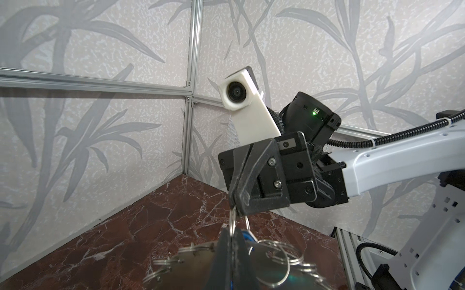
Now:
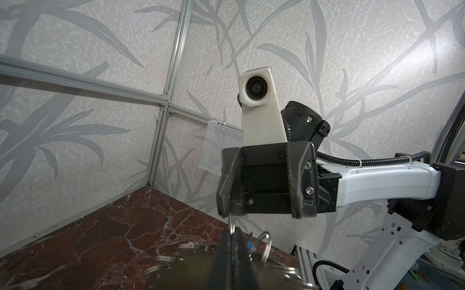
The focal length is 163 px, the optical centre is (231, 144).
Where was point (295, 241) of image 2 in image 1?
[335, 222]
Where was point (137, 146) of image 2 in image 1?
[169, 138]
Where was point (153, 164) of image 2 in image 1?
[185, 154]
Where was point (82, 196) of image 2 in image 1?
[130, 186]
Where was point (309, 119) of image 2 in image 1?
moved
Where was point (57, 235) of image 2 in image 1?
[115, 218]
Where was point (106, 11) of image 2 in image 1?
[124, 14]
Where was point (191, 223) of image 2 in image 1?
[224, 207]
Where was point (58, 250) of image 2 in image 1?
[117, 230]
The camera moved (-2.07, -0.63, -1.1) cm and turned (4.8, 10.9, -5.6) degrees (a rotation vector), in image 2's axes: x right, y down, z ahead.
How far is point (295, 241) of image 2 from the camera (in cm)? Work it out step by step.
Same point in image 1: (335, 222)
Lens distortion: small, but non-square pixels can throw off triangulation
Depth ≈ 69.5 cm
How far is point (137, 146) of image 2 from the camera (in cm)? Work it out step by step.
Same point in image 1: (169, 138)
Lens distortion: small
With the camera's turn undone = (169, 138) rotated by (-4.8, -10.9, 5.6) degrees = (131, 144)
Disparity in x = 131 − 137 = -6 px, too small to triangulate
Depth ≈ 69.2 cm
